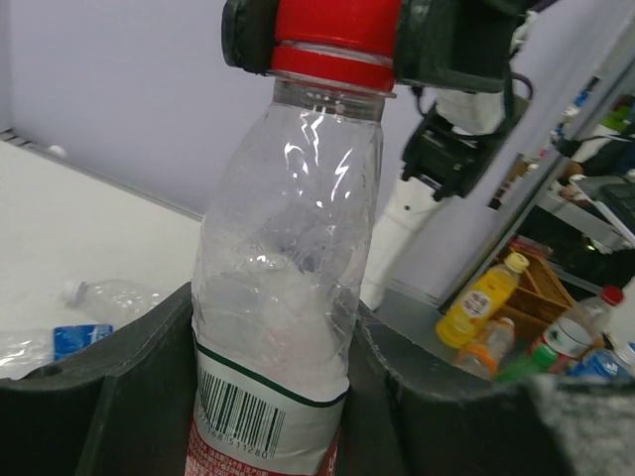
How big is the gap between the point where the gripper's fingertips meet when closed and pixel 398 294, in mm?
806

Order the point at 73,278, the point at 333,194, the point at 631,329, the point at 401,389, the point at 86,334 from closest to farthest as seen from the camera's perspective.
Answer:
1. the point at 401,389
2. the point at 333,194
3. the point at 86,334
4. the point at 73,278
5. the point at 631,329

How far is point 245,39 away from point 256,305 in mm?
61

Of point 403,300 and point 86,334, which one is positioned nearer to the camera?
point 86,334

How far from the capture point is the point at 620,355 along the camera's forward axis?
635 millimetres

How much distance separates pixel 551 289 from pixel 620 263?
1.233 feet

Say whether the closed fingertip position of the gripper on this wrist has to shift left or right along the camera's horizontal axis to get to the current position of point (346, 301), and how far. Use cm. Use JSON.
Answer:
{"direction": "right", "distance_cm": 2.4}

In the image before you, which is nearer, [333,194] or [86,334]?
[333,194]

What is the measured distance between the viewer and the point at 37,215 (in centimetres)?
71.1

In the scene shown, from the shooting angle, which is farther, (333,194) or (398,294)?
(398,294)

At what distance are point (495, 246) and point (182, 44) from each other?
0.698 m

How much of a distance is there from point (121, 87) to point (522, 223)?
81.3 centimetres

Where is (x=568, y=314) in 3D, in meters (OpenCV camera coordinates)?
(0.460, 0.142, 0.823)

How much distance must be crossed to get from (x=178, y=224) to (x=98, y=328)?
35.1 centimetres

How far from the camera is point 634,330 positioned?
97.68 inches

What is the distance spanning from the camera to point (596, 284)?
1.396 m

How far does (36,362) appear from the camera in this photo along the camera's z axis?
0.510 metres

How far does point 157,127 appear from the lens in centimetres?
85.8

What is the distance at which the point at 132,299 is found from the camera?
0.646m

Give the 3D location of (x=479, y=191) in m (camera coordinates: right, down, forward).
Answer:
(0.310, -0.089, 0.853)

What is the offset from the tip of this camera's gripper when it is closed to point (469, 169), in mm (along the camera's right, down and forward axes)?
(187, -96, 348)

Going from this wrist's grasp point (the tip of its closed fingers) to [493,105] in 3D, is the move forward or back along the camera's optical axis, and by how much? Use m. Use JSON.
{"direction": "forward", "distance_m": 0.285}

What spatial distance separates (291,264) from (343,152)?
0.028 meters

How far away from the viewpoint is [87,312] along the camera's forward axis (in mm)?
601

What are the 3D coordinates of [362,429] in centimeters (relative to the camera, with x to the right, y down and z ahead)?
(0.9, 3.9, 8.8)

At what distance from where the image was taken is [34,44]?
0.809 metres

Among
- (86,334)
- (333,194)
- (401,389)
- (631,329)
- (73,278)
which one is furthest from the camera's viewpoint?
(631,329)
